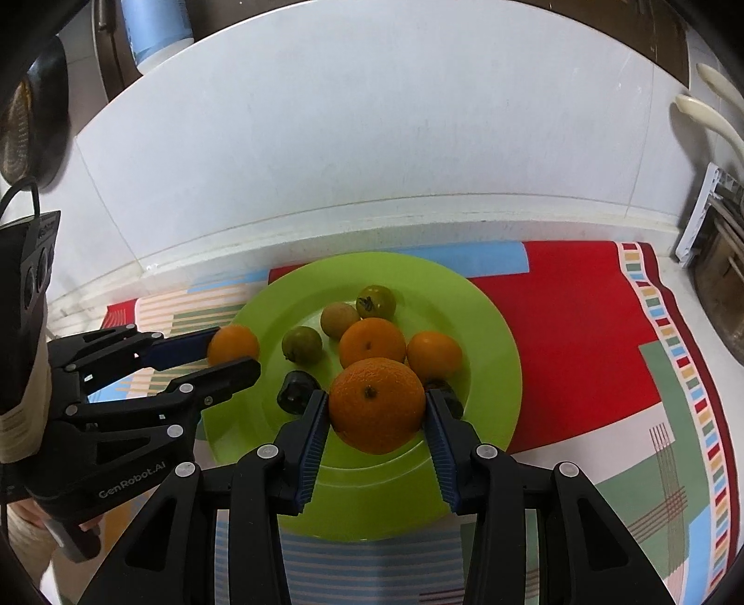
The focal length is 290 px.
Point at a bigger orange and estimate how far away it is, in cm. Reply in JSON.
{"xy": [375, 399], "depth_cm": 10.1}
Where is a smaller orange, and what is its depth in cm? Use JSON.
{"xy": [233, 341], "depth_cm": 15.5}
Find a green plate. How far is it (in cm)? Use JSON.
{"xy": [365, 496], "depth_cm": 13.3}
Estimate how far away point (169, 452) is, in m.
0.08
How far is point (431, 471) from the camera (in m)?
0.14
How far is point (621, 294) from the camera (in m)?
0.20
